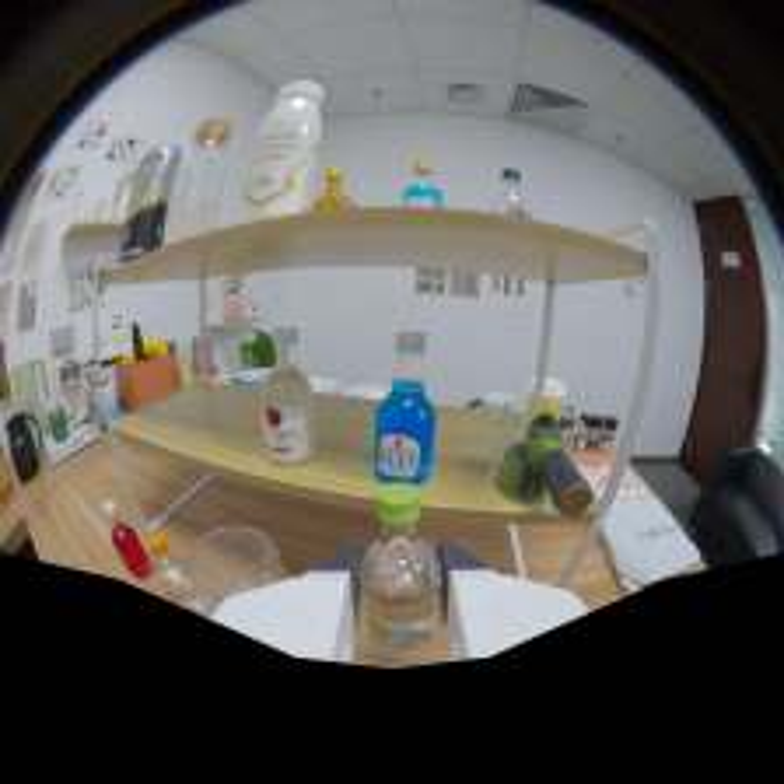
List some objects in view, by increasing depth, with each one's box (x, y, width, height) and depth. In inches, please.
- glass jar with cork lid: [168, 119, 66, 123], 6.5 in
- clear glass bowl: [189, 528, 98, 88], 6.6 in
- clear glass bottle: [147, 536, 59, 76], 6.9 in
- small blue bottle: [374, 332, 64, 154], 7.2 in
- clear glass bottle: [262, 329, 53, 137], 7.9 in
- clear glass bottle: [494, 168, 38, 52], 8.7 in
- clear glass bottle: [402, 161, 39, 49], 9.1 in
- small yellow bottle: [312, 168, 45, 42], 10.1 in
- wooden two-tier shelf: [105, 206, 553, 316], 10.5 in
- clear glass bottle: [602, 416, 18, 36], 22.1 in

